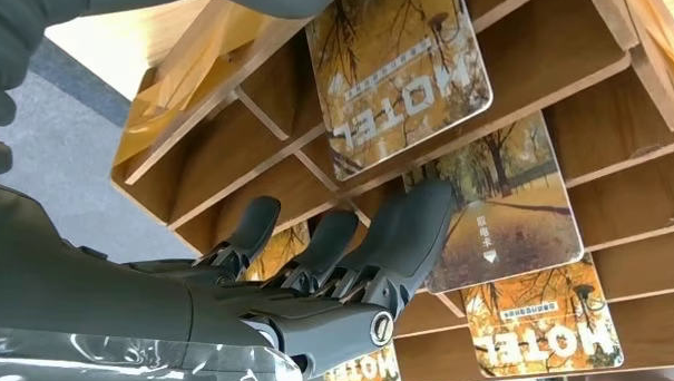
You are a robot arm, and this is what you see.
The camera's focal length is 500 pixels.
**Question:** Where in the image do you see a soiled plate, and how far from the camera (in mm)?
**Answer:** no soiled plate in this image

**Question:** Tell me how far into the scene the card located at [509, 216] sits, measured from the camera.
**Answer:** 150 millimeters

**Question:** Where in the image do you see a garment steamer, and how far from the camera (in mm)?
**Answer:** not in frame

